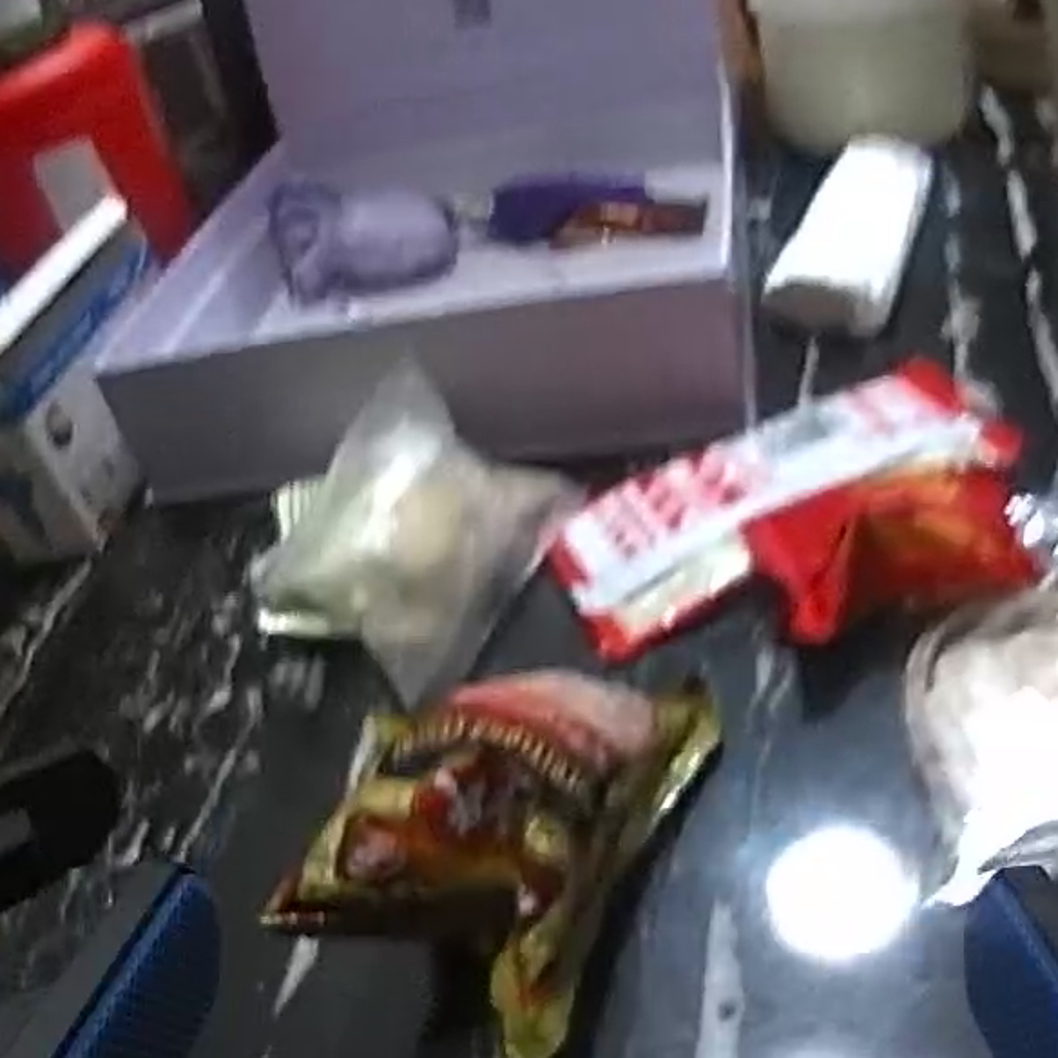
(1) Relative to the red bottle, is the colourful snack packet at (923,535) closer to or farther from the camera?
Solution: Closer.
(2) Left or right: which way does the red bottle travel to reach the colourful snack packet in this shot?
Solution: Right.
(3) Is the width of the colourful snack packet larger than 61 mm? Yes or no?
Solution: No.
(4) is the red bottle down or up from the colourful snack packet in the frame
Solution: Up.
